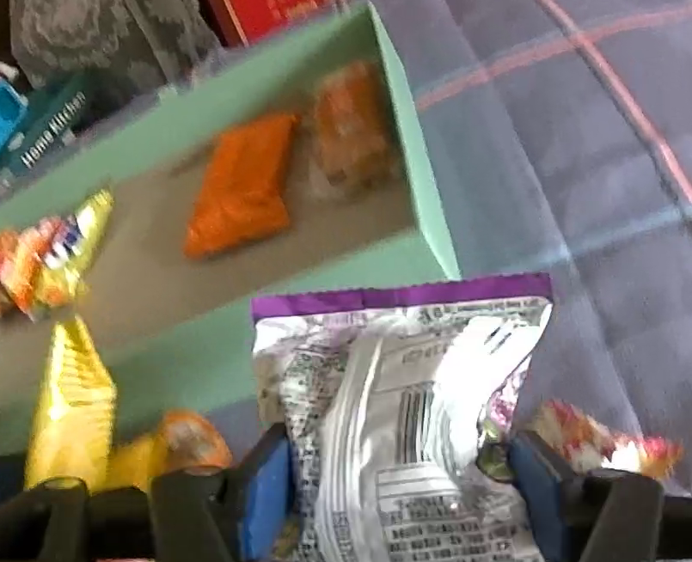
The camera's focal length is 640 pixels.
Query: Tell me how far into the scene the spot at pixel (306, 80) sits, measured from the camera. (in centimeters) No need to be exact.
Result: Roughly 44 centimeters.
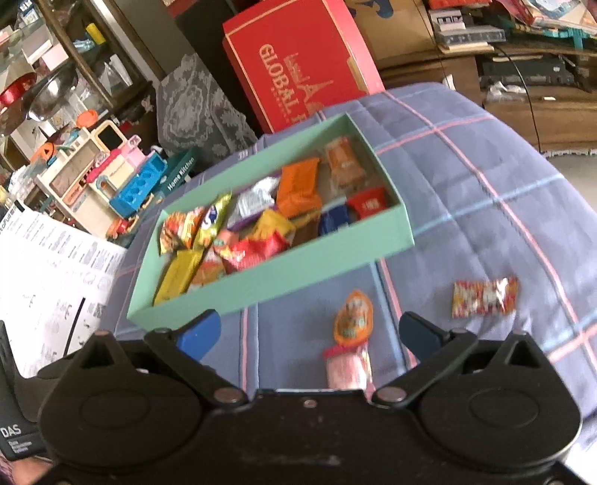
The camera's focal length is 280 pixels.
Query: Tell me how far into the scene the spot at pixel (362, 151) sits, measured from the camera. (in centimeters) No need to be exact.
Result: Roughly 36 centimeters.
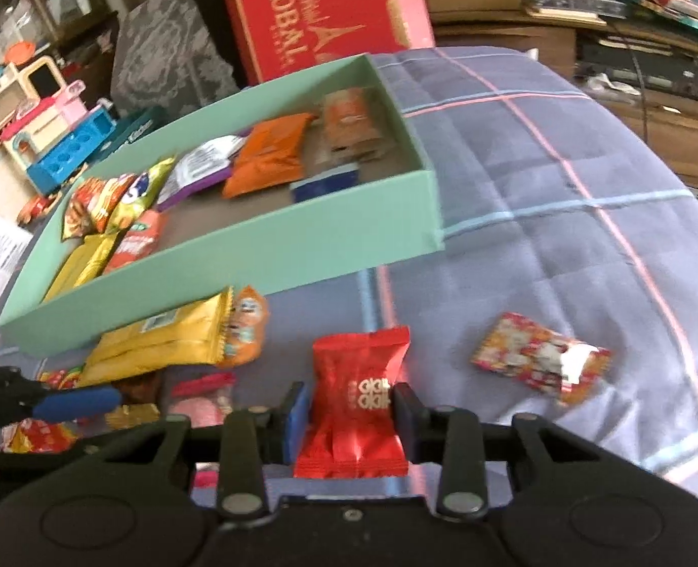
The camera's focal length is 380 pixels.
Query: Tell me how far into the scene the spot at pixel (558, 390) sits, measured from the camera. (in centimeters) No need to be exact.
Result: Roughly 15 centimeters.
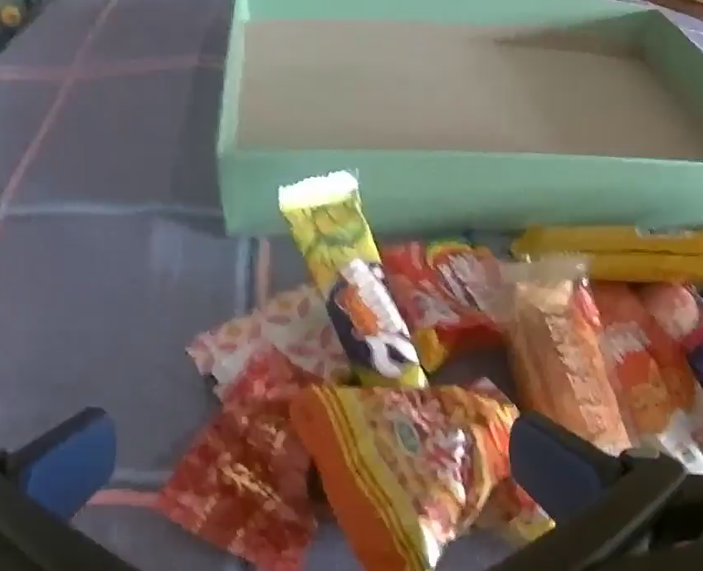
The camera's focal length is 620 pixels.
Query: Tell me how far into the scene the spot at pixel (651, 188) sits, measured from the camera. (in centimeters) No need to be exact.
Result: Roughly 33 centimeters.
